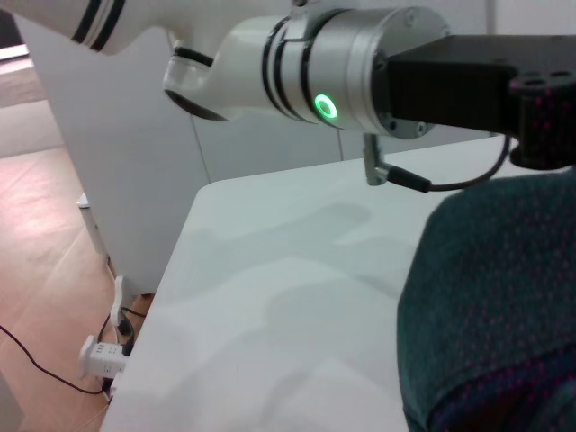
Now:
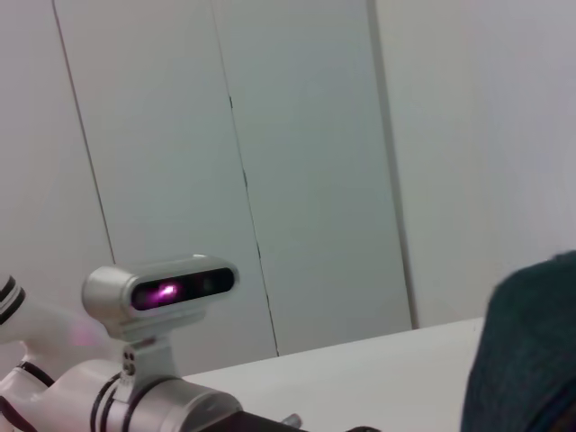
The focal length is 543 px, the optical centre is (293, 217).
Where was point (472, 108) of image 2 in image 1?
out of view
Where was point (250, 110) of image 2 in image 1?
out of view
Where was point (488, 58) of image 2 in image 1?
out of view
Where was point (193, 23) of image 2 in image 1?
out of view
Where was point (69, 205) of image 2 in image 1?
out of view
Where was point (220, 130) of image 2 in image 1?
out of view
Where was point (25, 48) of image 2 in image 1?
out of view
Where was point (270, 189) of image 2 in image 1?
out of view
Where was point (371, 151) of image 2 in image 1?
out of view
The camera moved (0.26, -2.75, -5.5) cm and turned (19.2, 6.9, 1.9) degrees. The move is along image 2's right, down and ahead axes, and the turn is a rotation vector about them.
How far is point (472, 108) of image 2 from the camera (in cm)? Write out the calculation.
In image 1: out of view, so can't triangulate
Depth by eye ≈ 86.8 cm
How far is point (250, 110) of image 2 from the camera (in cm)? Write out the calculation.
In image 1: out of view, so can't triangulate
Depth by eye ≈ 127.6 cm
